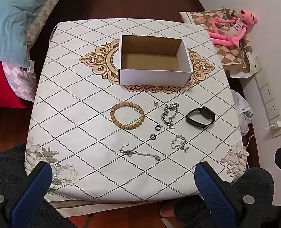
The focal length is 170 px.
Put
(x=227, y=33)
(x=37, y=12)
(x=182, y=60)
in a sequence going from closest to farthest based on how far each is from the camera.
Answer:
(x=182, y=60), (x=37, y=12), (x=227, y=33)

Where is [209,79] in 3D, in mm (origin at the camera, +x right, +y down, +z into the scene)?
(214, -105, 498)

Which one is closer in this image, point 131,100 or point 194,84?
point 131,100

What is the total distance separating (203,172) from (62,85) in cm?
43.0

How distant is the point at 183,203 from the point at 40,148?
0.521m

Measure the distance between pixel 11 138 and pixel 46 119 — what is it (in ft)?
2.058

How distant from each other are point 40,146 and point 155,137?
0.283 metres

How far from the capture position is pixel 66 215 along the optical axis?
1.045 feet

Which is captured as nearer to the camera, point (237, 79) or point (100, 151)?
point (100, 151)

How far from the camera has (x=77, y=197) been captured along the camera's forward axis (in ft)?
1.111

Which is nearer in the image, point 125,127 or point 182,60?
point 125,127

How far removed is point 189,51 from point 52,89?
44.2 centimetres

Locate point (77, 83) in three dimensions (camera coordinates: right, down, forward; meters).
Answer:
(-0.170, -0.083, 0.441)

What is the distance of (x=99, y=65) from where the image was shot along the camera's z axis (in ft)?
1.545

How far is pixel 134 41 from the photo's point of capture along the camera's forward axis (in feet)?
1.504

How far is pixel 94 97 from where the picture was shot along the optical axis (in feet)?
1.412

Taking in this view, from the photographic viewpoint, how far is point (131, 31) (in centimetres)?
54.0

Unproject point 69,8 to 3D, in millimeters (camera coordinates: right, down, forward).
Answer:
(-589, -918, 1212)

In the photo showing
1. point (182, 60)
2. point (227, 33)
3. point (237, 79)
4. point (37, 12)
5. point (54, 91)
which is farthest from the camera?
point (237, 79)

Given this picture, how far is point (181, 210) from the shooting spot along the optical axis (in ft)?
1.833

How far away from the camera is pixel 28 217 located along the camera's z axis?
66mm

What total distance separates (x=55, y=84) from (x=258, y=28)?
103.2 centimetres

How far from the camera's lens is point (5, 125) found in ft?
2.585
